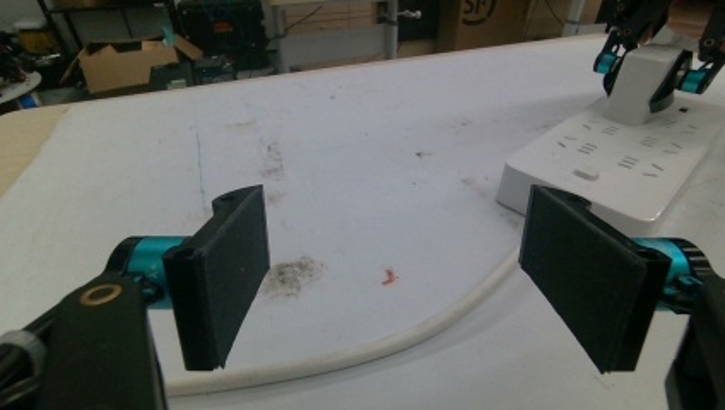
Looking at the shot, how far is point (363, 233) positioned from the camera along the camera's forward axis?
0.229 m

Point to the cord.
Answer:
(385, 340)

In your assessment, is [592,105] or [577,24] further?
[577,24]

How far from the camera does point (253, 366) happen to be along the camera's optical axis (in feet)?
0.521

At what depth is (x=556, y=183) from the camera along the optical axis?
21.5 cm

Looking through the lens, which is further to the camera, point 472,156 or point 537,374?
point 472,156

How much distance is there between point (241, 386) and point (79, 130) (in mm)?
336

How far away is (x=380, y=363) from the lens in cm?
16.0

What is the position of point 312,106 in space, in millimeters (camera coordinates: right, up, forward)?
(-52, 103, 393)

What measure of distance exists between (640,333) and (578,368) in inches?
4.16

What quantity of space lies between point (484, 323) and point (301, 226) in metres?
0.121

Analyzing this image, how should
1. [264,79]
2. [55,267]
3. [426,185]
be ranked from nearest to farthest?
[55,267], [426,185], [264,79]

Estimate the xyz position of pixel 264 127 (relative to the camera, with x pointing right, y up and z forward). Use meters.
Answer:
(-0.092, 0.073, 0.353)

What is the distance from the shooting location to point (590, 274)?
7.9 cm

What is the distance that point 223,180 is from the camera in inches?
10.98

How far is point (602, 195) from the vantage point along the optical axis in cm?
20.6

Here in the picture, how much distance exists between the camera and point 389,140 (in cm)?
32.5

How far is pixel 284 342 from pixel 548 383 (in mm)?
114
